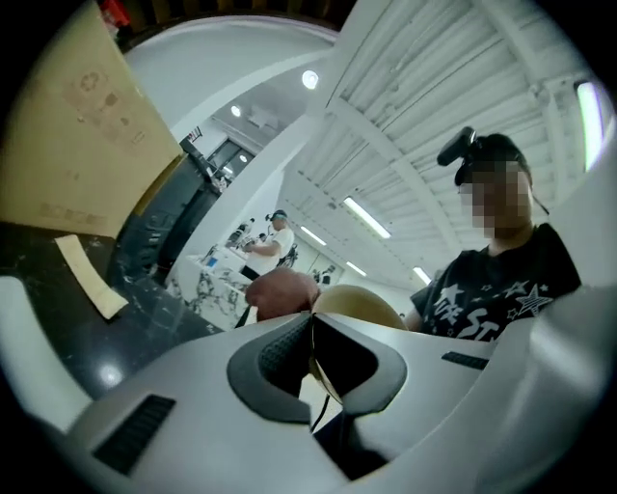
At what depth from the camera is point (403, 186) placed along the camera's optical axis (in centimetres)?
197.1

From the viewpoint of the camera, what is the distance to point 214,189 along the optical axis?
1.34 metres

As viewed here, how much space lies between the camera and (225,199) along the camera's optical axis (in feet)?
3.90

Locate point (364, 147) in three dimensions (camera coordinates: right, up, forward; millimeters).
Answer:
(785, 1383, 1782)

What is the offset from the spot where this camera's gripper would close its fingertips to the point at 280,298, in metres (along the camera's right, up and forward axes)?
(-0.032, 0.010, 0.001)

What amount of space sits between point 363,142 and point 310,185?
1.77m

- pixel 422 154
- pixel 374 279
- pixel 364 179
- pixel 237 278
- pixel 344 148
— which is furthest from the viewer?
pixel 374 279

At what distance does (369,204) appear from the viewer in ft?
9.21

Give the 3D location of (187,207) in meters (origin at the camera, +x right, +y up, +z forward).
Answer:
(-1.210, 0.361, 1.179)

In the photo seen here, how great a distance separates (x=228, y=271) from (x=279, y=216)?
980 mm

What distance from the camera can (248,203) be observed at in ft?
4.19

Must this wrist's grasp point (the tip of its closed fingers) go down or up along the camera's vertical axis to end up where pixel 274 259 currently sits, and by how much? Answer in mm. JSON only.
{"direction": "down", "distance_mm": 117}

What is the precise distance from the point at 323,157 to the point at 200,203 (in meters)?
2.11

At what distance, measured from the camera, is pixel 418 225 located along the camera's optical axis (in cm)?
241.9

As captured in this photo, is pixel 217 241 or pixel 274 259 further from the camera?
pixel 274 259

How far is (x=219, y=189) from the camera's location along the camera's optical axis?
1.37 meters

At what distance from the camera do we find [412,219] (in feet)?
7.93

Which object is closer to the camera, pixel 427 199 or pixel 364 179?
pixel 427 199

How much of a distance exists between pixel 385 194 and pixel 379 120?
4.202ft

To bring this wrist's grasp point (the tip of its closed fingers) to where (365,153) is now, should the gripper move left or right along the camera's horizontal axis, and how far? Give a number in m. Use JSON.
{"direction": "right", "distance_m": 0.818}

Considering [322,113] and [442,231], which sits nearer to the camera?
[322,113]

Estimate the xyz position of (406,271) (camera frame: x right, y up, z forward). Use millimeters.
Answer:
(3017, -855, 4040)

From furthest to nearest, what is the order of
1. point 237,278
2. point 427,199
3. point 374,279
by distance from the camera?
point 374,279, point 427,199, point 237,278

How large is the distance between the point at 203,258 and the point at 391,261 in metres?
4.66

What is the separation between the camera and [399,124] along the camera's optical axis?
123.5cm

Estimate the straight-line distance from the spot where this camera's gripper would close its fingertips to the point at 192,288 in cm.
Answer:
89.7

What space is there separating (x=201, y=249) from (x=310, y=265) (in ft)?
13.79
